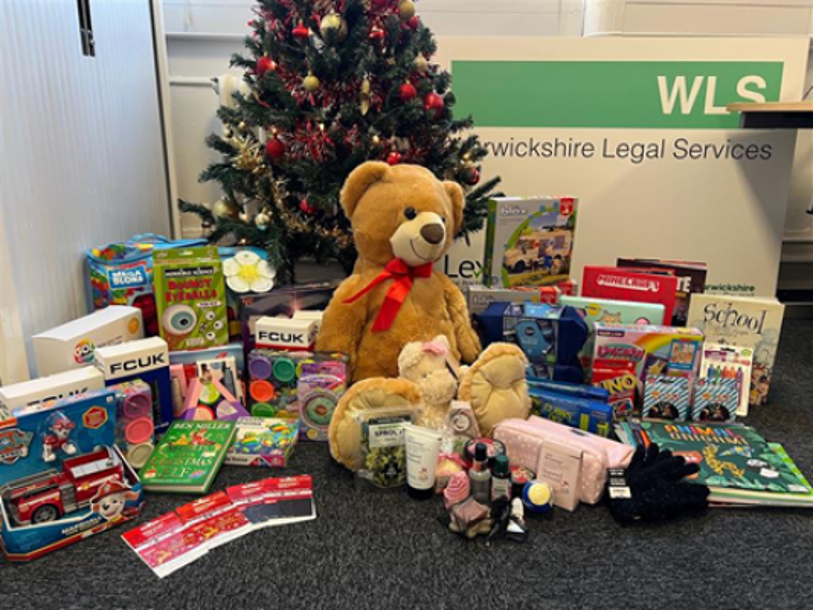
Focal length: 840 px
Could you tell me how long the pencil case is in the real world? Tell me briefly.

Best guess, 0.27 metres.

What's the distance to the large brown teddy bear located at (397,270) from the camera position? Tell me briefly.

Maybe 1.88 metres.

